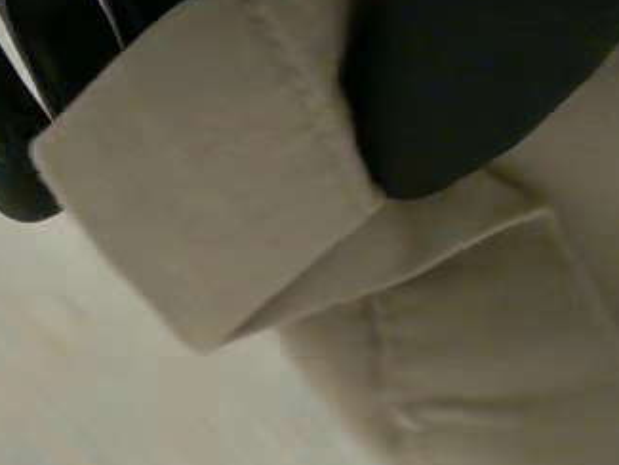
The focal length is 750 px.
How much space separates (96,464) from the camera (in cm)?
51.1

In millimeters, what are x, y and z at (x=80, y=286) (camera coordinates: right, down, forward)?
(-173, 41, 552)

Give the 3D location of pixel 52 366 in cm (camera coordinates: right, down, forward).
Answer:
(-18.9, 9.9, 53.6)

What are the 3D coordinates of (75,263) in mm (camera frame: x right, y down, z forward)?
(-180, 24, 559)

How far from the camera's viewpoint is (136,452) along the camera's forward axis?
20.11 inches

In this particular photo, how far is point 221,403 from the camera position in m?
0.51

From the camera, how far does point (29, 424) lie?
525 mm

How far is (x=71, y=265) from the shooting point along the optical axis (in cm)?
55.8

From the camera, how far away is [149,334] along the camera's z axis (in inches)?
21.05

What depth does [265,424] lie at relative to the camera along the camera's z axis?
1.661 feet

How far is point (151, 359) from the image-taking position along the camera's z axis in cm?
52.9

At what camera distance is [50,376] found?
0.53 metres
